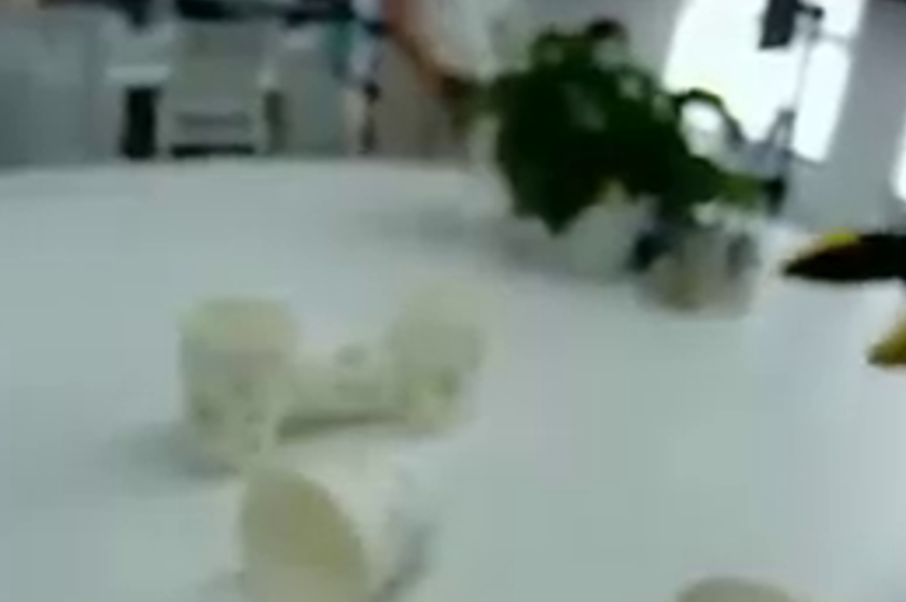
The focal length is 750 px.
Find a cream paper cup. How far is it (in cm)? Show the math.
Pixel: (239, 341)
Edge pixels: (239, 299), (239, 467)
Apparent size = 467 - 299 = 168 px
Actual size ~ 9.7 cm
Depth = focal length * actual size / apparent size = 750 * 9.7 / 168 = 43.3 cm
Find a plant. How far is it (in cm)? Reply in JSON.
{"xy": [589, 131], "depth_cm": 81.0}
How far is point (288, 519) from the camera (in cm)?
35.4
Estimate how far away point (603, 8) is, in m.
5.521
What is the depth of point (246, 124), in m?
2.890
